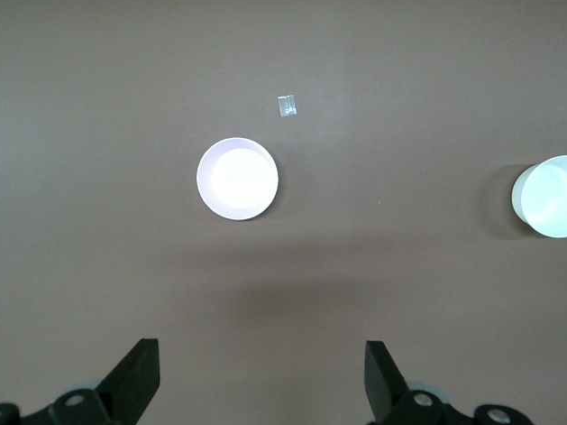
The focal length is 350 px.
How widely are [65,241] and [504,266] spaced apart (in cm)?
71.5

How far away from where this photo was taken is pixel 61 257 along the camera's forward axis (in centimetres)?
57.8

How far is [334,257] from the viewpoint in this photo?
0.560m

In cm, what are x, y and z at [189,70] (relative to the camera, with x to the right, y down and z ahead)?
(-14.3, -21.6, 53.3)

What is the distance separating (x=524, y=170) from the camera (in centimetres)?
53.2

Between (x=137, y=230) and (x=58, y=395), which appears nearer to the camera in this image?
(x=137, y=230)

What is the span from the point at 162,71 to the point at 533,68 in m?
0.556

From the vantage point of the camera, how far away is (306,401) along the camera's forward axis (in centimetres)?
59.3

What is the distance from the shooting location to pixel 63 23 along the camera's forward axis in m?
0.531

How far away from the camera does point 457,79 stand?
0.520m

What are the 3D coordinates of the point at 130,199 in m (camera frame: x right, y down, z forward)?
(-0.246, -0.020, 0.562)

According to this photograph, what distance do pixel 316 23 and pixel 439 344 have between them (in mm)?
544

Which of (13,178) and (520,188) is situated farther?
(13,178)

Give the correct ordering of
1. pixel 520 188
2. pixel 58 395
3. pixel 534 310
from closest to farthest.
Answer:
pixel 520 188 → pixel 534 310 → pixel 58 395

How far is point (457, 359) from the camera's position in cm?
57.3

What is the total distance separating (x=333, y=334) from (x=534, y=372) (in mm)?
340

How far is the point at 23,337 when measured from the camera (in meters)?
0.599

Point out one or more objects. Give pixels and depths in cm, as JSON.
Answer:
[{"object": "white bowl", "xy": [544, 198], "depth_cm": 52.4}, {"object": "pink bowl", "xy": [236, 178], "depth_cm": 54.9}]
